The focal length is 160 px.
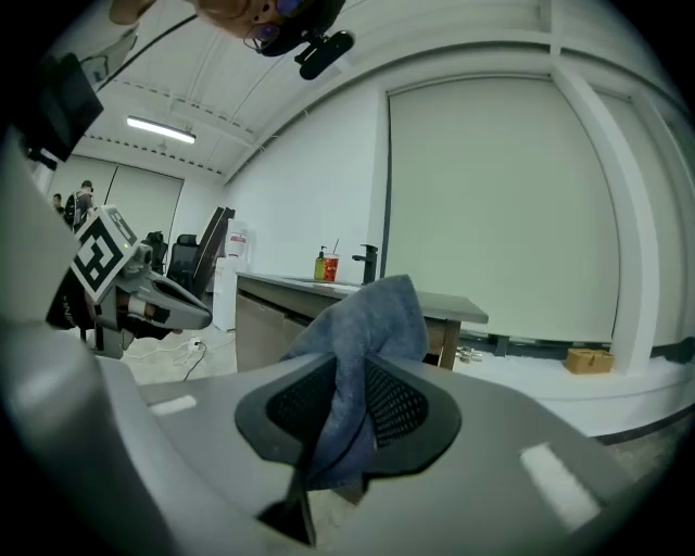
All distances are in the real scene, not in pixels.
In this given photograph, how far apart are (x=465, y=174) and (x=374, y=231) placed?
675 mm

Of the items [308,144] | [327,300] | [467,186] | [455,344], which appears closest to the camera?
[455,344]

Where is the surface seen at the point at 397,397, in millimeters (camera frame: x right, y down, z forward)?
(23, 66, 73)

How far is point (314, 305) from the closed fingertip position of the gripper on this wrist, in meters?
0.227

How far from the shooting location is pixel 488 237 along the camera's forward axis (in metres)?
0.713

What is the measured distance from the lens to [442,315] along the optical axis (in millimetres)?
187

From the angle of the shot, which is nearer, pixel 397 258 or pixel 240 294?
pixel 240 294

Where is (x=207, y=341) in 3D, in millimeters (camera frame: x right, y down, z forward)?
(-1366, 630, 1160)

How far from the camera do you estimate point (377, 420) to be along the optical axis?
0.285 ft

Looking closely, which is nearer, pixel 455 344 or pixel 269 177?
pixel 455 344

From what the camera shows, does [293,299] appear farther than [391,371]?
Yes

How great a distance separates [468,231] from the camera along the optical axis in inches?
30.51

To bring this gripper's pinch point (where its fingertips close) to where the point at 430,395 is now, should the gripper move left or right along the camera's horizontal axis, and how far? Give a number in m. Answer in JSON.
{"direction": "right", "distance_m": 0.040}

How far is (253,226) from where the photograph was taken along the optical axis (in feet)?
5.796

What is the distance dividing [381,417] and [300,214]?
1.390 meters

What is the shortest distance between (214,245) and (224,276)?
3.712 ft

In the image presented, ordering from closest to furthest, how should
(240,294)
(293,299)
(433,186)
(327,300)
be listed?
(327,300)
(293,299)
(240,294)
(433,186)

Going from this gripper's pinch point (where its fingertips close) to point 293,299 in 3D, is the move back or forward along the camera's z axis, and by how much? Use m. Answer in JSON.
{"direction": "forward", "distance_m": 0.257}

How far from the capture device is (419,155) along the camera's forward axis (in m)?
0.942

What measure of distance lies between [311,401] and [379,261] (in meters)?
1.020

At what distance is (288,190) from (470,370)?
6.150 feet

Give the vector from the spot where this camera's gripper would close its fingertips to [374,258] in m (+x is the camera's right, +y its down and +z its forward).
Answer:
(0.096, -0.121, 0.605)

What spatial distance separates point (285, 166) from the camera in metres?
1.510

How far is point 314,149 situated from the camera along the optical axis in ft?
4.144

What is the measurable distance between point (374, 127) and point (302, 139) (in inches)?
35.89

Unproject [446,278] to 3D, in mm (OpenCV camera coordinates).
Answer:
(514, 23, 833)

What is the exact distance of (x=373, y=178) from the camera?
0.918 m
